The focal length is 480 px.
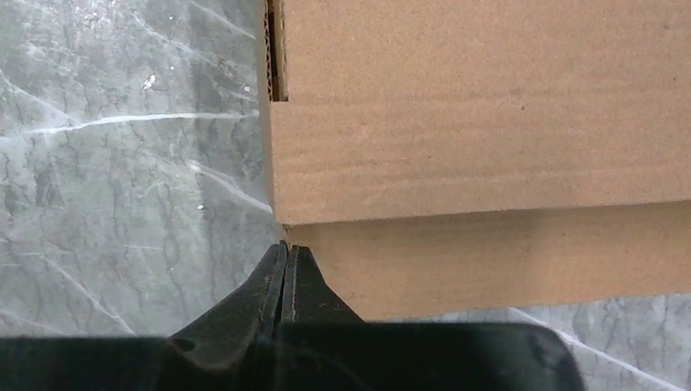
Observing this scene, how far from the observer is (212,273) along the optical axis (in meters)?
0.17

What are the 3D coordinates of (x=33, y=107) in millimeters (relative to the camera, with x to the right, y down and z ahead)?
(-105, -30, 153)

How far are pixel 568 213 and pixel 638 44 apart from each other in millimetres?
78

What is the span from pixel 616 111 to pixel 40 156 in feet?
0.58

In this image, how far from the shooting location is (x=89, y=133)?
15.8cm

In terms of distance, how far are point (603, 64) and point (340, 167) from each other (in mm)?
73

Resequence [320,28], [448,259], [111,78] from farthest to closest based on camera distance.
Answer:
[448,259]
[111,78]
[320,28]

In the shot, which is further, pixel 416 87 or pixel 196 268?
pixel 196 268

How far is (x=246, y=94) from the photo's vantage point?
0.540 feet

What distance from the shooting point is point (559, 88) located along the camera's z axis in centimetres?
12.7

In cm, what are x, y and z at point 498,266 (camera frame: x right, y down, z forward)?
(5.8, 2.7, 19.0)

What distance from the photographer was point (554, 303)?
0.20m

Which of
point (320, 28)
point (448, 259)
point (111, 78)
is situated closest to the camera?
point (320, 28)

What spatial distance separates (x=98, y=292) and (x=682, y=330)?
23.7 centimetres

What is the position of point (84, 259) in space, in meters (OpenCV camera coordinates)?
(-0.093, 0.023, 0.165)

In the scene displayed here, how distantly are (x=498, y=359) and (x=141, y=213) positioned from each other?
15.6cm

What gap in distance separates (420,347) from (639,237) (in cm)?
19.8

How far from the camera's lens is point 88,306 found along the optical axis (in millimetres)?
168

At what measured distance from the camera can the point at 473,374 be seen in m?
0.03

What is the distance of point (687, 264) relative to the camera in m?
0.20

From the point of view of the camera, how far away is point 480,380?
3.2cm

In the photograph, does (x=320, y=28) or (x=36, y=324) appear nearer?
(x=320, y=28)

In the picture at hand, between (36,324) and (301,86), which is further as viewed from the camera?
(36,324)
